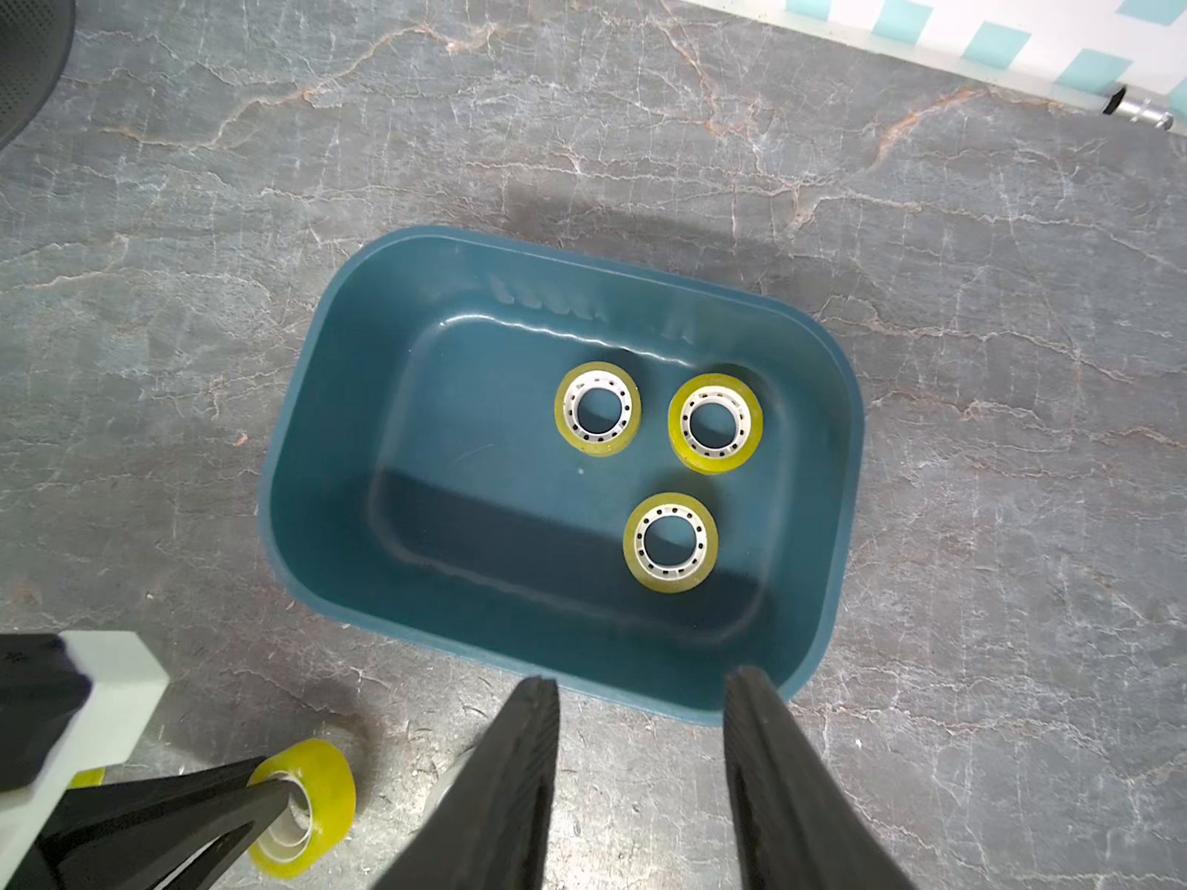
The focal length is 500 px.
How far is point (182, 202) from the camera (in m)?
0.314
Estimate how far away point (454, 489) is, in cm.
27.5
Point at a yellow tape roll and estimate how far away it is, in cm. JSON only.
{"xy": [669, 579], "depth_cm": 24.7}
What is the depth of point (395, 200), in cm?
30.8
